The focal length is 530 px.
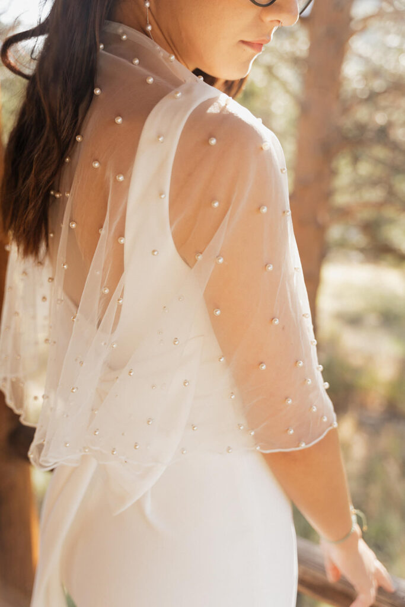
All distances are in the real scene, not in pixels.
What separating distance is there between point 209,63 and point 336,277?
22.6ft

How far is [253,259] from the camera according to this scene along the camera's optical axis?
702mm

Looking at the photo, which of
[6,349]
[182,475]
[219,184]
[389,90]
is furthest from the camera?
[389,90]

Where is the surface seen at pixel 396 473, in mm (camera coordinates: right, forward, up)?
(1705, 4668, -1494)

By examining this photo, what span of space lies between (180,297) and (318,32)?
3247mm

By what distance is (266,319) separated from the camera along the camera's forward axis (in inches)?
28.7

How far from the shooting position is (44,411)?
872 mm

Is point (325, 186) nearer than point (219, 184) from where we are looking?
No

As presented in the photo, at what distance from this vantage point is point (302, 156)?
3.69 m

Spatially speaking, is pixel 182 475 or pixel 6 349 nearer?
pixel 182 475

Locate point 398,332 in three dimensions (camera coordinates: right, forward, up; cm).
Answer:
(249, 675, -36)

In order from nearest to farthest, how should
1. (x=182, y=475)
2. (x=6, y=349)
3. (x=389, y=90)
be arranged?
(x=182, y=475) < (x=6, y=349) < (x=389, y=90)

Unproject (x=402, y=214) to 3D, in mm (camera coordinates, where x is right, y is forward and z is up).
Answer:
(1347, 3590, 602)

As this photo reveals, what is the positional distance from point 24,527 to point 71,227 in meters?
1.17

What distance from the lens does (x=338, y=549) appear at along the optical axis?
3.12 ft

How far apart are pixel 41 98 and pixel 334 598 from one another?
1.20 m

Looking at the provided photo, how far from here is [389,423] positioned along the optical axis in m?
5.31

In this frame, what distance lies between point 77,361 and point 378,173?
11.5ft

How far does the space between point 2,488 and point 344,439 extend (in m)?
3.99

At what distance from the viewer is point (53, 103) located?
2.56 feet

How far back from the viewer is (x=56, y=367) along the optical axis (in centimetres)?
88

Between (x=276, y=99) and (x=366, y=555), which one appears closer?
(x=366, y=555)

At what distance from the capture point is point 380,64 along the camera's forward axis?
3.45 metres
